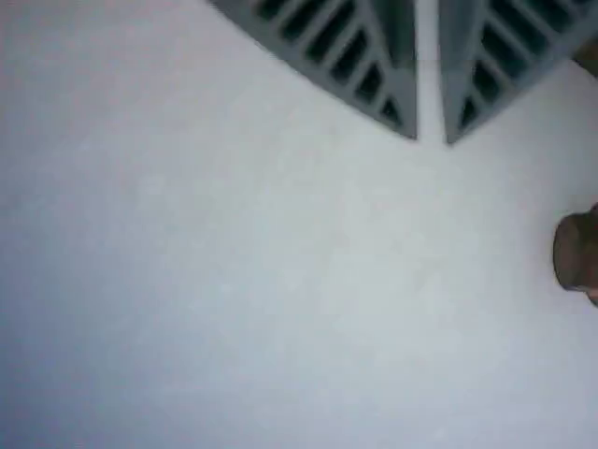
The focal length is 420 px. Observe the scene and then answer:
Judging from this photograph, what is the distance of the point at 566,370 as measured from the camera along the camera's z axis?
0.155 meters

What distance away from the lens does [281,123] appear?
19.5cm

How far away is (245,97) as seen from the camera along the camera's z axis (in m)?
0.200

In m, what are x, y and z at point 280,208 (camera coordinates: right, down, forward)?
(-0.003, -0.005, 0.180)

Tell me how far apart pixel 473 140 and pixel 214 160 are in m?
0.115

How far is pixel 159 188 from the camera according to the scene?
18.4 cm

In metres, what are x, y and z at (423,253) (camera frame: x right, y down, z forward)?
(0.054, 0.014, 0.172)

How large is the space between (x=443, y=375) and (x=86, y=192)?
162 millimetres

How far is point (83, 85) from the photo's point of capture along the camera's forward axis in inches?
8.03

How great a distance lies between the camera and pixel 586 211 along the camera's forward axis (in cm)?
17.6

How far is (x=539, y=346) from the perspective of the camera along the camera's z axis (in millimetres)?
159

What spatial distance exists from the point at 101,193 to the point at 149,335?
66 millimetres

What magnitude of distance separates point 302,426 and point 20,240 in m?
0.135

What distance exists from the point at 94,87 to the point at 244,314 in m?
0.131

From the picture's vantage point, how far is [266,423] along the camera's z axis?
15.1 centimetres

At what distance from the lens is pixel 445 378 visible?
0.510ft

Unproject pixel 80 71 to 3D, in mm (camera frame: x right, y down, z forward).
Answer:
(-101, -71, 207)

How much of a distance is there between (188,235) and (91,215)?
4.3 cm
